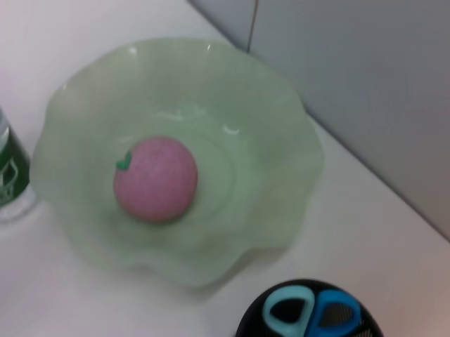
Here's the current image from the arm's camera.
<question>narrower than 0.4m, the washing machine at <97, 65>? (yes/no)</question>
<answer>This image doesn't seem to have a washing machine in it.</answer>
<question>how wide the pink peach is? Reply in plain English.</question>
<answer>From the image, the width of the pink peach is estimated at 0.062m.</answer>
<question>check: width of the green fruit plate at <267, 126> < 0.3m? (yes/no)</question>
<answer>yes</answer>
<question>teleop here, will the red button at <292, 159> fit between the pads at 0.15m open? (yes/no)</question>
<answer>This image doesn't seem to have a red button in it.</answer>
